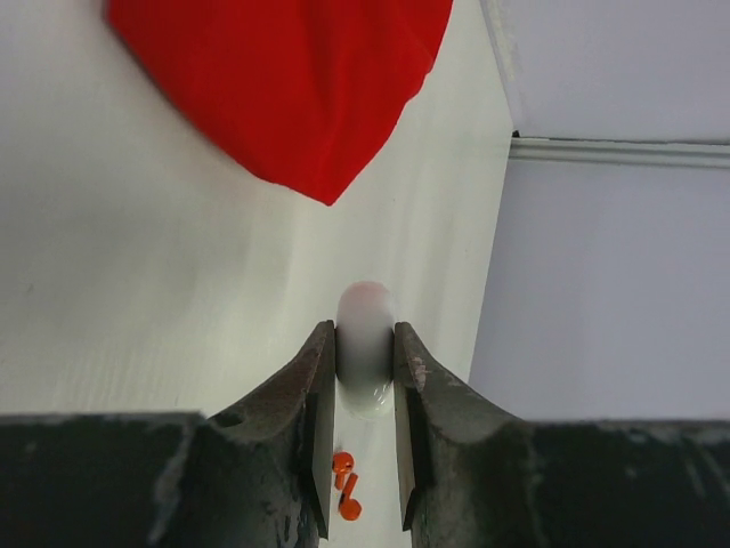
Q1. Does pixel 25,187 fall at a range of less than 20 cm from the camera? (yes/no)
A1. Yes.

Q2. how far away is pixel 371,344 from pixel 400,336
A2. 1.7 cm.

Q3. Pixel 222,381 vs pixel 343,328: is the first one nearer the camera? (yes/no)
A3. No.

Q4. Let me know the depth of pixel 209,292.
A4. 18.0 cm.

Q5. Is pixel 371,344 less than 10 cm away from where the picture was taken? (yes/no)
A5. No.

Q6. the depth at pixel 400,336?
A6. 13.1 cm.

